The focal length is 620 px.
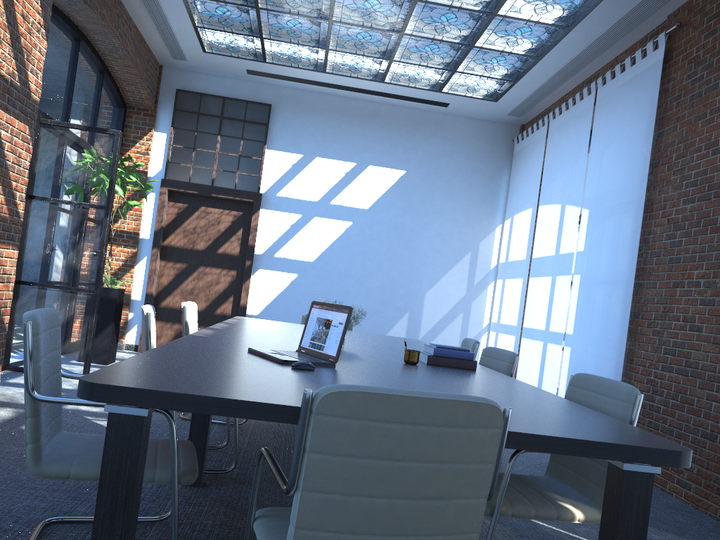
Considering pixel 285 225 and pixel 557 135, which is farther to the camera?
pixel 285 225

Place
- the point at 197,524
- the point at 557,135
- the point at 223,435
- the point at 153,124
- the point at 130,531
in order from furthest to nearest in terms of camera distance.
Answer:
the point at 153,124, the point at 557,135, the point at 223,435, the point at 197,524, the point at 130,531

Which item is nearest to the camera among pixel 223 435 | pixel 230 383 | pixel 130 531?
pixel 130 531

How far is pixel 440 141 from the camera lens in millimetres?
9116

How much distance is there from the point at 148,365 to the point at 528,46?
19.3ft

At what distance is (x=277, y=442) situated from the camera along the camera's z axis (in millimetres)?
4610

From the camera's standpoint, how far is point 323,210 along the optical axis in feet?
29.4

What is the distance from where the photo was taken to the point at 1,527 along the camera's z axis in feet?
8.41

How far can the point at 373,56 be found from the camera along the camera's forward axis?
7387 millimetres

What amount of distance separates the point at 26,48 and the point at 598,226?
523 cm

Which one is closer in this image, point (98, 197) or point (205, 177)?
point (98, 197)

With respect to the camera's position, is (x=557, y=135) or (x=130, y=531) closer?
(x=130, y=531)

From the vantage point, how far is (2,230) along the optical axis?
187 inches

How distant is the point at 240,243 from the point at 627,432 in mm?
7407

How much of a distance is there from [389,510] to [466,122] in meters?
8.35

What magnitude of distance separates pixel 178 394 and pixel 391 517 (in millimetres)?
651

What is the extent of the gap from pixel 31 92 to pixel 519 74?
17.0 feet

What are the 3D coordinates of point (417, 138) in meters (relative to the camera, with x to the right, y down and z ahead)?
(0.84, -2.27, 9.08)

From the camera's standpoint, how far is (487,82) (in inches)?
305

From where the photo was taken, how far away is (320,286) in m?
8.95

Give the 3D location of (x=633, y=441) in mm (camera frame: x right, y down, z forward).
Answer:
(828, 444, 1883)

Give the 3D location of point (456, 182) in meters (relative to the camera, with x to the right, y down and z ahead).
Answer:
(1.42, -1.65, 9.14)

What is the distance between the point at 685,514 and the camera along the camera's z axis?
4150mm
